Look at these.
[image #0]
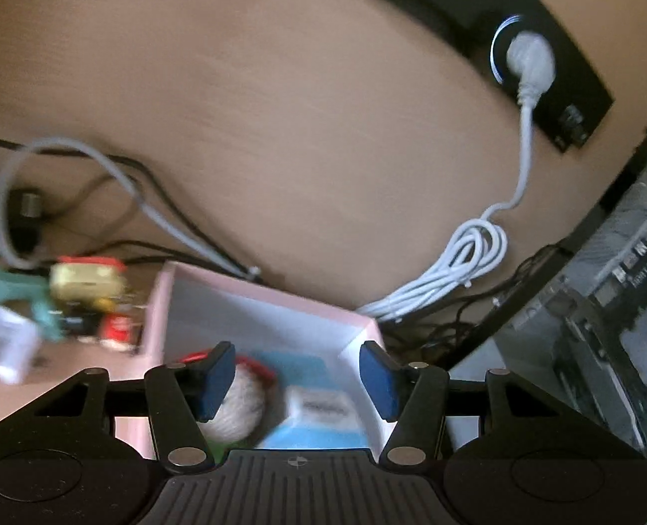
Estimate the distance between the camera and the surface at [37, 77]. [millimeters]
198
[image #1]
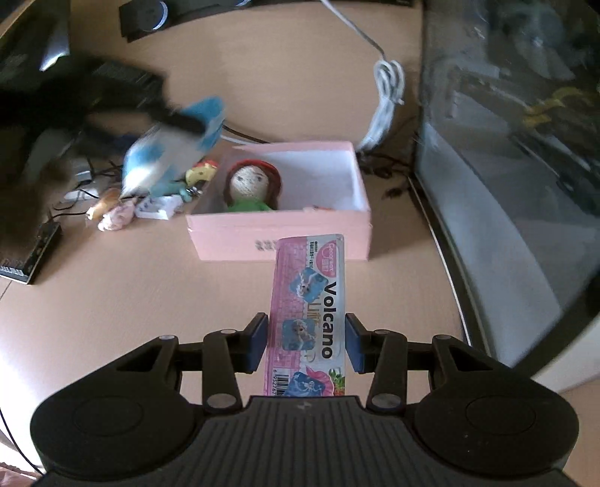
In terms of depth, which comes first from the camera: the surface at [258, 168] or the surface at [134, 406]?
surface at [134, 406]
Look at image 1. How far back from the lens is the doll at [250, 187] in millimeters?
346
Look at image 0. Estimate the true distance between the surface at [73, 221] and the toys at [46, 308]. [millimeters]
97
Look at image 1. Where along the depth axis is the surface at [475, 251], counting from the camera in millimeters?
205
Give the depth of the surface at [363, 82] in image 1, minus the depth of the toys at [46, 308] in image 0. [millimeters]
159
